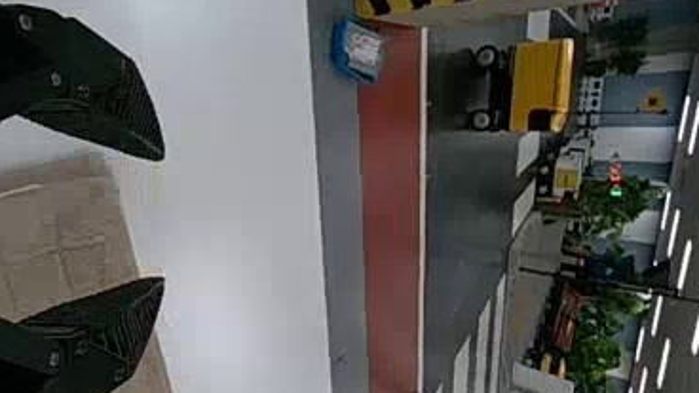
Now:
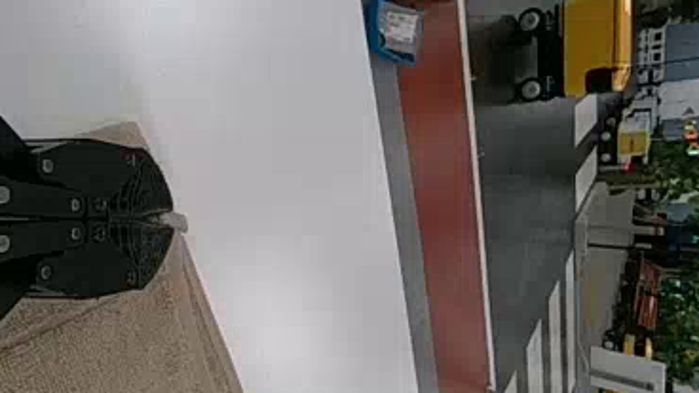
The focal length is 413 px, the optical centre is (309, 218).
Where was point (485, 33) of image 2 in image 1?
[444, 62]
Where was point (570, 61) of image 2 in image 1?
[517, 99]
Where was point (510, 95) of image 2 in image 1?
[461, 123]
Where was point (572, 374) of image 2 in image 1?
[494, 388]
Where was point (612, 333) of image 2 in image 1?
[533, 351]
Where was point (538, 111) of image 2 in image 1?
[486, 140]
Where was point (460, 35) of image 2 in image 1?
[421, 61]
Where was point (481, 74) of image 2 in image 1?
[436, 101]
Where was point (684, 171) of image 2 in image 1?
[607, 210]
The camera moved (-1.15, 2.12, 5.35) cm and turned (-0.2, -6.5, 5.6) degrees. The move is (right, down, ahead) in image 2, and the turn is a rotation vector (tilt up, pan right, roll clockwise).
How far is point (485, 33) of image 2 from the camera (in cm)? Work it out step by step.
Same point in image 1: (444, 62)
Lens distortion: small
Without the rotation = (444, 62) rotated by (0.2, 6.5, -5.6) degrees = (481, 38)
Shift in y = 38 - 33 = 5 px, too small to triangulate
Depth: about 289.1 cm
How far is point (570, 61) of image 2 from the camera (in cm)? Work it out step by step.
Same point in image 1: (517, 99)
Lens distortion: small
Without the rotation = (517, 99) rotated by (0.2, 6.5, -5.6) degrees = (566, 66)
Shift in y = 66 - 61 = 5 px, too small to triangulate
Depth: about 314.6 cm
